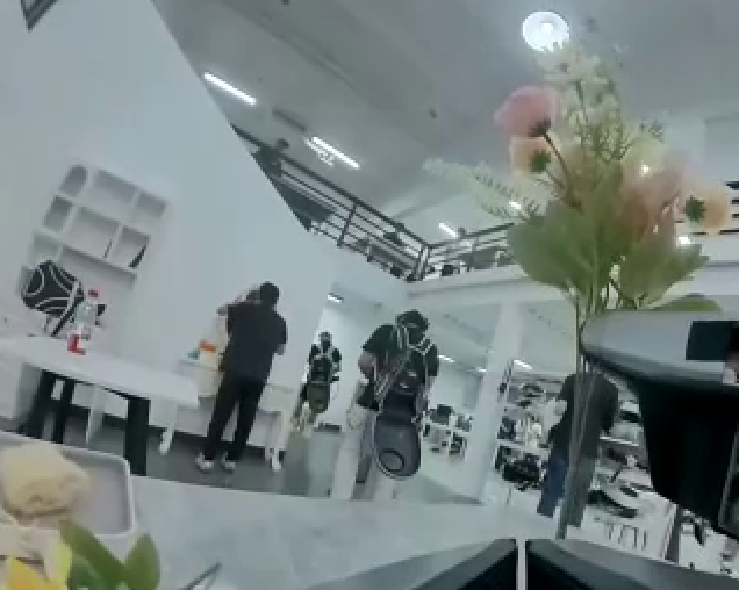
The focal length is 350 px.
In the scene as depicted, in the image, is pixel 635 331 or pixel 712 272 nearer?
pixel 635 331

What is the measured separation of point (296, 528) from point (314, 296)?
3556 millimetres

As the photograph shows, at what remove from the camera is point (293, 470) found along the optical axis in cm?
326.3

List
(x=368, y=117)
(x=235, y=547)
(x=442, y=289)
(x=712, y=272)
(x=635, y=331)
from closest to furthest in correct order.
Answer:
1. (x=635, y=331)
2. (x=235, y=547)
3. (x=712, y=272)
4. (x=442, y=289)
5. (x=368, y=117)

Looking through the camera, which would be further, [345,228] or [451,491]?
[345,228]

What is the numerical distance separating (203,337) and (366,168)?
5739 millimetres

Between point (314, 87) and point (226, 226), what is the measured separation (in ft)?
14.541

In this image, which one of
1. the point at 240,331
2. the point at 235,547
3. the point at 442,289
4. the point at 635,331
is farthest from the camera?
the point at 442,289

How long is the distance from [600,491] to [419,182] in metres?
6.944

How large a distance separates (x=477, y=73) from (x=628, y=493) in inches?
230.22

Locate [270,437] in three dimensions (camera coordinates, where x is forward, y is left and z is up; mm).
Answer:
(3324, 995, -1293)

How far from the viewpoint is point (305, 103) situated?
697.5cm

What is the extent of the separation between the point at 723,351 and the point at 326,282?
401.3 cm

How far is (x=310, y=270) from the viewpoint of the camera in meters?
3.961

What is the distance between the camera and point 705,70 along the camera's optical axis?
2.706 m

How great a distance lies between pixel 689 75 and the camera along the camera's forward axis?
2.893 metres

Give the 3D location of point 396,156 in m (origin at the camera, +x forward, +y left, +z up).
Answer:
(7.351, -0.425, 2.819)

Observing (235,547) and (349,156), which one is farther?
(349,156)

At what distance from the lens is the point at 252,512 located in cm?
45.7

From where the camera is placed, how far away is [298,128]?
7.592 metres

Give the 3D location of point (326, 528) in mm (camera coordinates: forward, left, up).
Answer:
(454, 84, -321)

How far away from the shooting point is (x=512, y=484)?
9.085 feet

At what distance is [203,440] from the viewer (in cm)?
315.6
